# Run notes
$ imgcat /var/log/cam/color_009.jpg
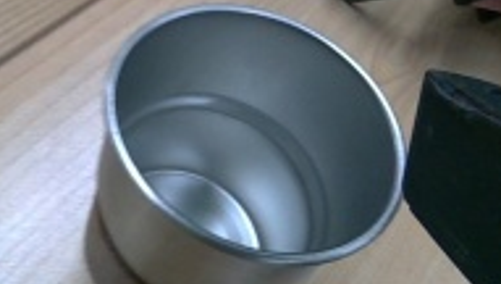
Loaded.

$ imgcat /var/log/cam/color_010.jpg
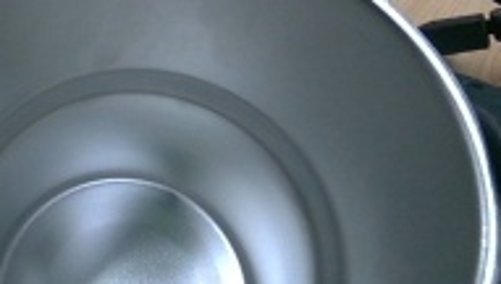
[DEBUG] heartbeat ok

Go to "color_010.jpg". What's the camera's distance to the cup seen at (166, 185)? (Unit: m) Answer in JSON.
{"estimate_m": 0.108}
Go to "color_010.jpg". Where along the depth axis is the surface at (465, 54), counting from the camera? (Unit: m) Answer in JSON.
{"estimate_m": 0.440}
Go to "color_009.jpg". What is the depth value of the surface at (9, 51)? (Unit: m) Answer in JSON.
{"estimate_m": 0.234}
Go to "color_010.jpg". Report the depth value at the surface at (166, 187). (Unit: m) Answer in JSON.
{"estimate_m": 0.108}
